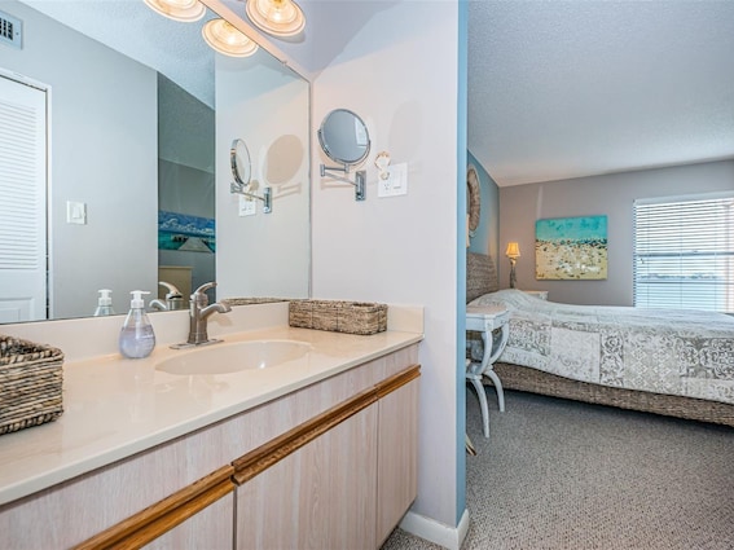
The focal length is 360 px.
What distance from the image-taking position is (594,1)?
189cm

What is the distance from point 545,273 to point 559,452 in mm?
3581

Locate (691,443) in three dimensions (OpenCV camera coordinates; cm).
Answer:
(198, 102, 218)

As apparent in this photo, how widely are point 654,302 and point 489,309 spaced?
3667 mm

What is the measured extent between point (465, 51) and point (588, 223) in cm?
437

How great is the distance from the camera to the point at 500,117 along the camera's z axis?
126 inches

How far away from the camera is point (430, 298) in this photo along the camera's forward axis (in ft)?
4.58

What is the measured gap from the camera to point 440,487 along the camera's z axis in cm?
139

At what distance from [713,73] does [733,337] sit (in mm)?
1822

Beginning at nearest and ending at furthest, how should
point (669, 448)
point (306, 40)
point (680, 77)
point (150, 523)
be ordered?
point (150, 523), point (306, 40), point (669, 448), point (680, 77)

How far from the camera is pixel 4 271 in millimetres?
905

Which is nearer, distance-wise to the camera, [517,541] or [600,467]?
[517,541]

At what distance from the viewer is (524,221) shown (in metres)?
5.33

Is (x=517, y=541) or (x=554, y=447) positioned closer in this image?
(x=517, y=541)

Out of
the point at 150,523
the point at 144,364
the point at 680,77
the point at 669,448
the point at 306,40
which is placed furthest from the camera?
the point at 680,77

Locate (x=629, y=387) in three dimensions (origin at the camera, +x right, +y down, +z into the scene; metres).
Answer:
(1.78, 0.76, 2.43)

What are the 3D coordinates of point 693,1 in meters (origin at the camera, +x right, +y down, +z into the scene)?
(1.72, -1.44, 1.89)

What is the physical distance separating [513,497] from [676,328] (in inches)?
69.4

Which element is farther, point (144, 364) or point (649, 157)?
point (649, 157)

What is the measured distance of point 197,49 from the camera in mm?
1331

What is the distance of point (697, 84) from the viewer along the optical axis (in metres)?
2.65

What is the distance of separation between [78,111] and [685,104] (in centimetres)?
402

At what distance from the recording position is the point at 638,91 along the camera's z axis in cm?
275
